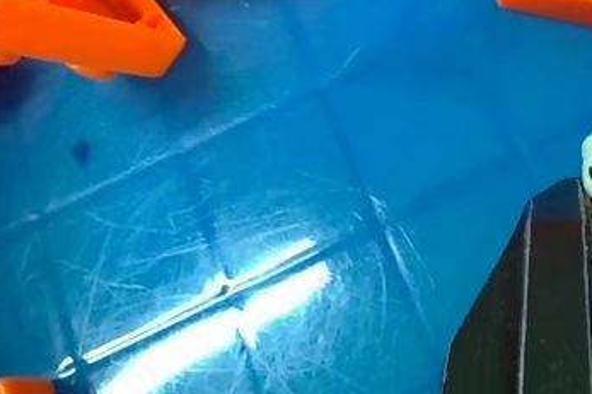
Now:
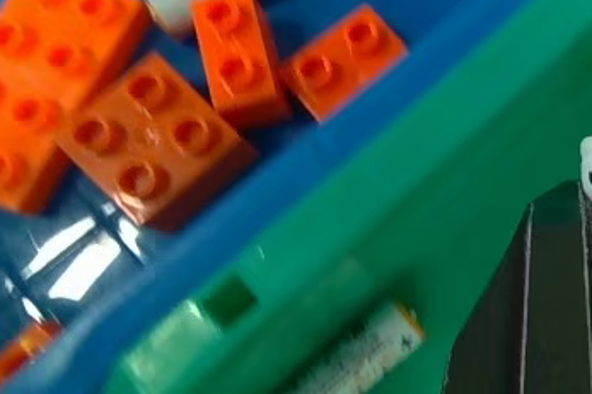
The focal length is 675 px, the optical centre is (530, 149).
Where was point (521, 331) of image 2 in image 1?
on the gripper
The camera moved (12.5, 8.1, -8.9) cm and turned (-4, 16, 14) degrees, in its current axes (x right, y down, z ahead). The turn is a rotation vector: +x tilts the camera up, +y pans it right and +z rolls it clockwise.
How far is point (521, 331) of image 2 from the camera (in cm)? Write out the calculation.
Match in image 1: it moves with the camera, so can't triangulate
Estimated depth ≈ 6.5 cm
